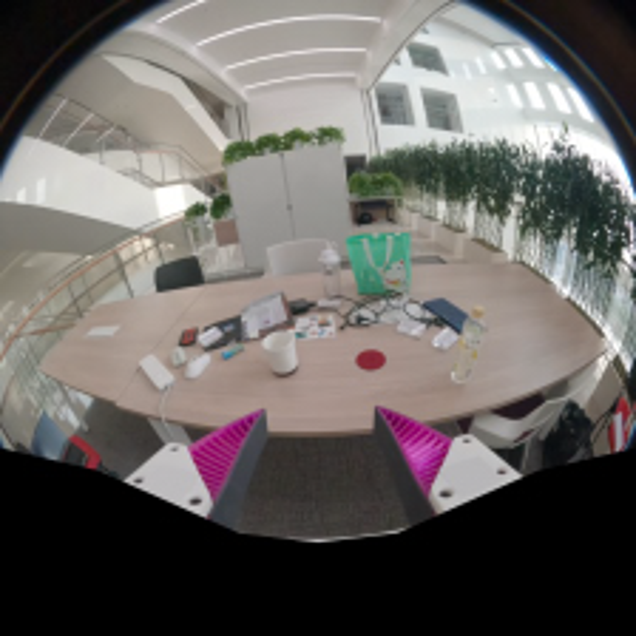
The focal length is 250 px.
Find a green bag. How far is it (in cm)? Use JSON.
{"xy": [379, 265], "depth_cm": 99.2}
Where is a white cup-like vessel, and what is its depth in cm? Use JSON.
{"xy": [282, 350], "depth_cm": 66.2}
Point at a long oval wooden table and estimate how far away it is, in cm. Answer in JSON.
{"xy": [342, 384], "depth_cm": 66.0}
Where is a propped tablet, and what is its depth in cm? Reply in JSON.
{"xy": [265, 316], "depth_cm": 98.8}
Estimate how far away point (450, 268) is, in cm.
125.9
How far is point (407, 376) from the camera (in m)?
0.649
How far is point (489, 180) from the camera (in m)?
2.174
